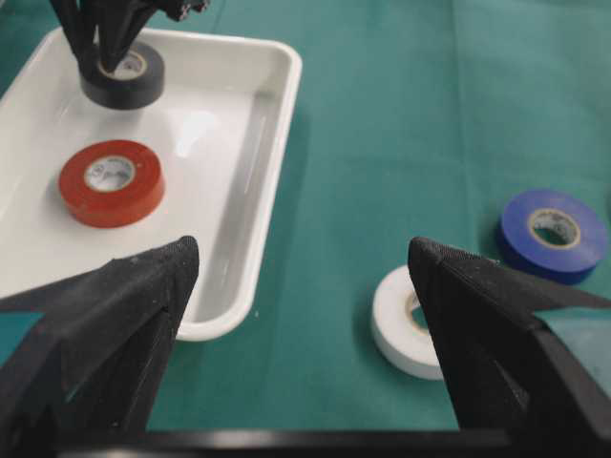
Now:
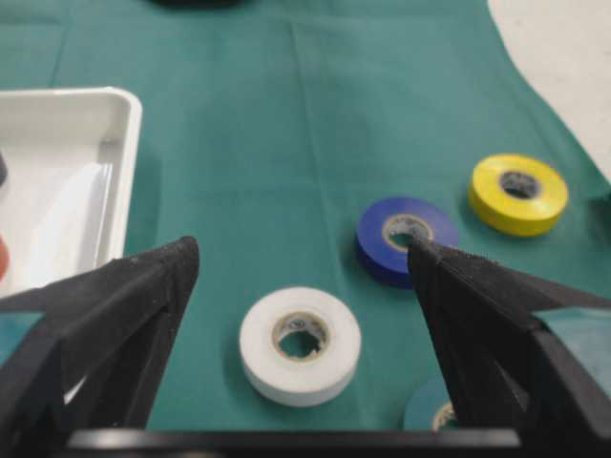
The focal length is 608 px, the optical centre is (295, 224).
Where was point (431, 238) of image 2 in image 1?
[578, 237]
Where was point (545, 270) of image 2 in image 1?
out of view
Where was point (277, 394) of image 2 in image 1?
[404, 362]
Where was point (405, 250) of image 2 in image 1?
[547, 244]
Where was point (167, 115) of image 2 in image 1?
[321, 76]
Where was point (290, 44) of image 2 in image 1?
[449, 20]
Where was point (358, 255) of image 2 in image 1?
[497, 242]
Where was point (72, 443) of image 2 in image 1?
on the gripper
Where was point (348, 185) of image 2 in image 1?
[494, 171]
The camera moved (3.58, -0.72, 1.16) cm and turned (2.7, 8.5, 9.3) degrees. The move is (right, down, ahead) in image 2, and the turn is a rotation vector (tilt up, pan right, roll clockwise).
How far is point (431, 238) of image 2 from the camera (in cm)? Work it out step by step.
In image 1: (578, 237)
Lens distortion: small
With the camera's turn undone = (578, 237) rotated by (-2.7, -8.5, -9.3) degrees = (476, 228)
Shift in x = 476 - 431 = 45 px
Pixels from centre = 476 - 295 = 181 px
Depth = (focal length * move right - pixels from centre * move ahead) / shift = (608 * 3.58 - 181 * 1.16) / 45 = (2176.64 - 209.96) / 45 = 1966.68 / 45 = 43.7 cm
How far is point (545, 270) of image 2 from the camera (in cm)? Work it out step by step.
In image 1: out of view, so can't triangulate
Estimated depth ≈ 44.4 cm
